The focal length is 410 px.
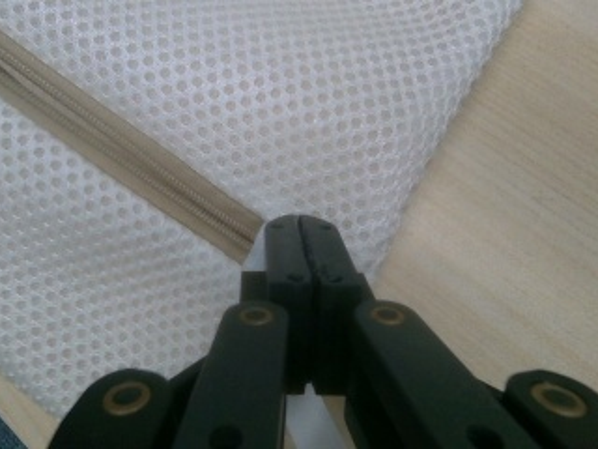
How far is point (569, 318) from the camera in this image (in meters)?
0.11

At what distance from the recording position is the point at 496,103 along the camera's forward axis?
0.404 ft

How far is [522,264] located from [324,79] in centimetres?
7.3

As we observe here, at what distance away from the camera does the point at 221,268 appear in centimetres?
9.6

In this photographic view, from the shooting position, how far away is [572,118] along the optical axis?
122mm

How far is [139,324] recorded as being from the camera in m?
0.09

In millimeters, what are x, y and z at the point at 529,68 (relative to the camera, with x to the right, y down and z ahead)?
(67, -46, 124)

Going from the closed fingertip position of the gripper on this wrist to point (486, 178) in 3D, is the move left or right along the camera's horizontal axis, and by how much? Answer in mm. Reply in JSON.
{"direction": "right", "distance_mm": 55}

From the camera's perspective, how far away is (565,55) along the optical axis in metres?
0.12

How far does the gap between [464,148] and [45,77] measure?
4.59 inches

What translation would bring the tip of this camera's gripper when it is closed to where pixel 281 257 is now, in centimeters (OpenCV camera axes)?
(-0.2, 0.0, -3.5)

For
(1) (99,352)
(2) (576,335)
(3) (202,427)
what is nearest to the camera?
(3) (202,427)

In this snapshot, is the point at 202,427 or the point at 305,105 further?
the point at 305,105

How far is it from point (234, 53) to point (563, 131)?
9.4cm

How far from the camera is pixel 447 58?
119mm

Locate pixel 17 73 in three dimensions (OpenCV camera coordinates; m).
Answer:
(-0.074, -0.040, 0.100)

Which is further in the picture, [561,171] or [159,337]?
[561,171]

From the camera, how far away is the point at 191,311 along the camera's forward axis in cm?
9.5

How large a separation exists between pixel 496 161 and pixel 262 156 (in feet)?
0.22

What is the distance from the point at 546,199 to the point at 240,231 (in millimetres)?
85

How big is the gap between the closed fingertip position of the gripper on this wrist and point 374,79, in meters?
0.05

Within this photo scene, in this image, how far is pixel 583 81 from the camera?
12.4cm

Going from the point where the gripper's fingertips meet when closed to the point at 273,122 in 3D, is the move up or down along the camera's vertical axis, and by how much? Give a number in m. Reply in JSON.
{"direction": "up", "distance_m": 0.032}

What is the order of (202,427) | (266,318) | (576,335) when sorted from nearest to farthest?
(202,427)
(266,318)
(576,335)

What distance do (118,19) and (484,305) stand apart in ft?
0.41

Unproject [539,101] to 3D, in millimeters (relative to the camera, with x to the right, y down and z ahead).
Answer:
(69, -35, 123)

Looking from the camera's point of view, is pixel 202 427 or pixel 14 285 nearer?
pixel 202 427
